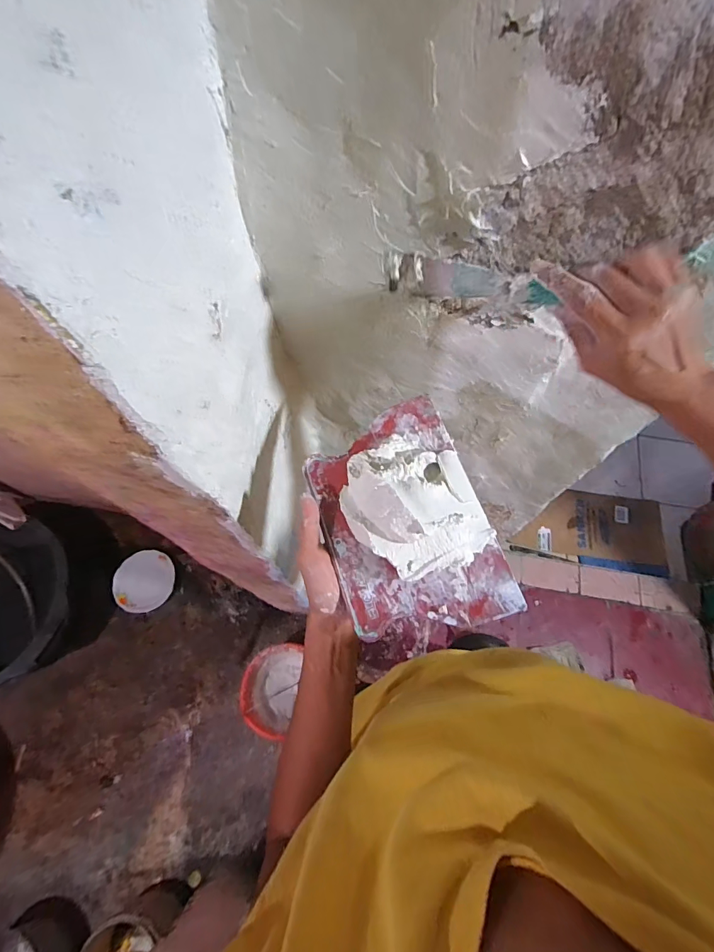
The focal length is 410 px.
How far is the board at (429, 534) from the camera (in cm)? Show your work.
Edge pixels: (388, 409), (484, 625)
Physical size ≈ 21.0 cm
Size in the image = √((484 - 388)² + (625 - 409)²) = 236 px
Depth = focal length · physical size / size in the image = 410 · 21.0 / 236 = 36.5 cm
